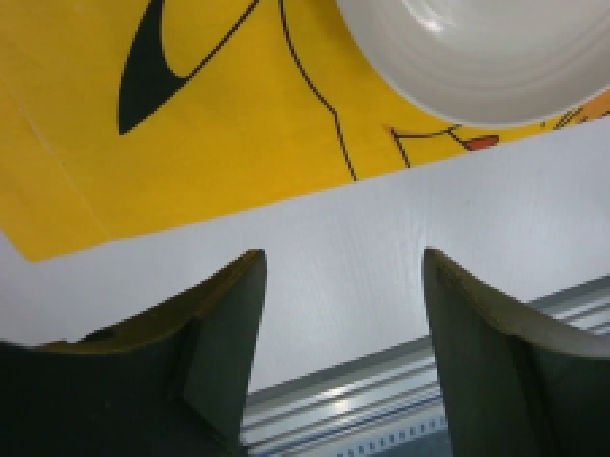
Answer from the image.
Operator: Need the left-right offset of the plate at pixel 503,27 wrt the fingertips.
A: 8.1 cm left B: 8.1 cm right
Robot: B
